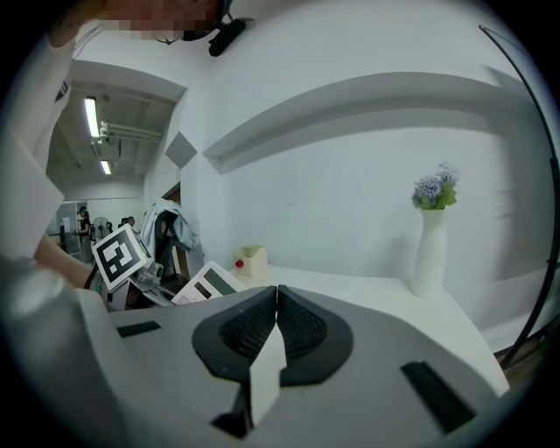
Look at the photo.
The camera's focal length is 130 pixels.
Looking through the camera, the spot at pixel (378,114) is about 38.9 centimeters away.
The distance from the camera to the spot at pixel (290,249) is 67.0 centimeters.
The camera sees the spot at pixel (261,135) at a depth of 70.1 centimeters.
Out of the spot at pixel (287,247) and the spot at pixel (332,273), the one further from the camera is the spot at pixel (287,247).
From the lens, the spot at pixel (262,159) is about 72.0 centimeters away.
